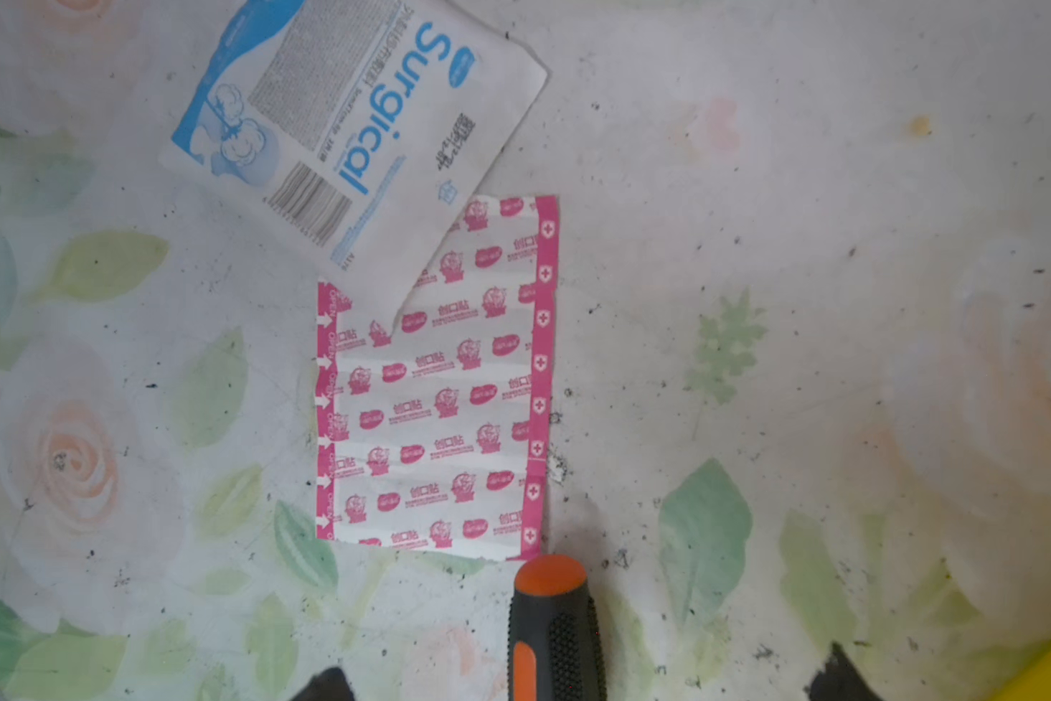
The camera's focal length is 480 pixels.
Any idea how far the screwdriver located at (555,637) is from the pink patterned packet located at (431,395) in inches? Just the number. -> 3.4
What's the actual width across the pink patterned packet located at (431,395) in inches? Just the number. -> 3.4
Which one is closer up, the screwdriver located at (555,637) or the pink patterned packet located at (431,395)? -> screwdriver
